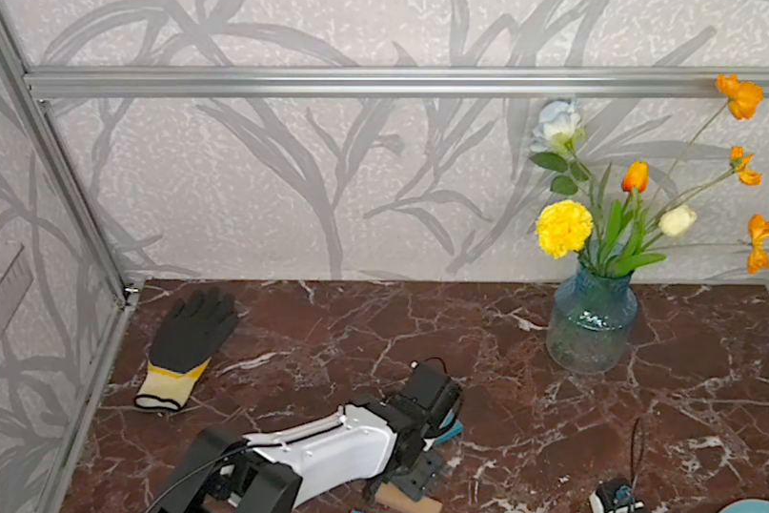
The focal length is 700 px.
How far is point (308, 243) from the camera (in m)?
1.212
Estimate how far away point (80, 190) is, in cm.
109.1
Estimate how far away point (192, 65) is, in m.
0.959
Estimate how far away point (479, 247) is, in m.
1.218
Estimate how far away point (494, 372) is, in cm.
112.0
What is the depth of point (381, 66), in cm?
96.6
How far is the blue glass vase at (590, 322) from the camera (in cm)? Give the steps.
Physical span ≈ 11.2 cm
Endpoints: (553, 314), (628, 330)
Span in the image = √((628 − 553)² + (330 − 314)²) = 77 px
Depth = focal length × physical span / span in the image = 700 × 11.2 / 77 = 101.8 cm
